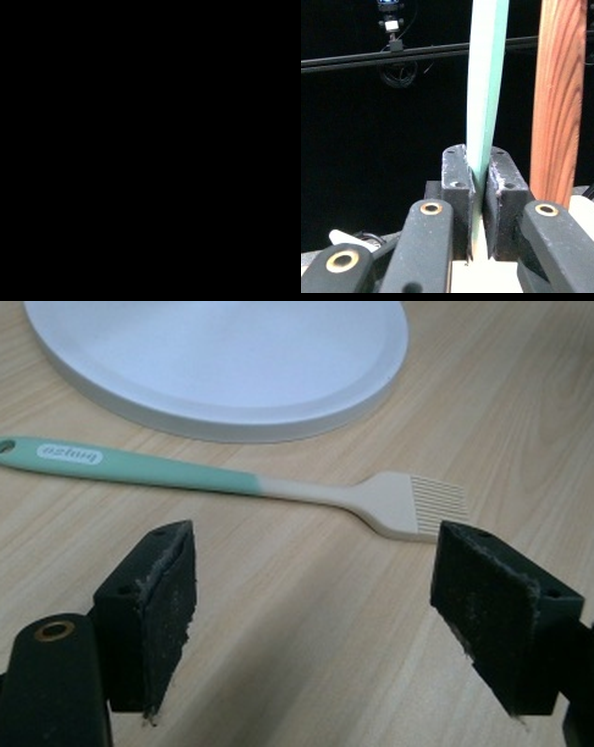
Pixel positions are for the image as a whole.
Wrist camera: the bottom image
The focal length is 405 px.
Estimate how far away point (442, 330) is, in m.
0.265
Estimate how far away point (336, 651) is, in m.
0.146
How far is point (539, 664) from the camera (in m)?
0.070
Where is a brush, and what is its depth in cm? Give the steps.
Position in the image: (194, 472)
Opposite edges: (24, 436), (467, 519)
Span in pixels = √((467 − 24)² + (519 − 436)²) = 451 px
True span ≈ 19.1 cm
Depth = focal length × true span ÷ span in pixels = 405 × 19.1 ÷ 451 = 17.2 cm
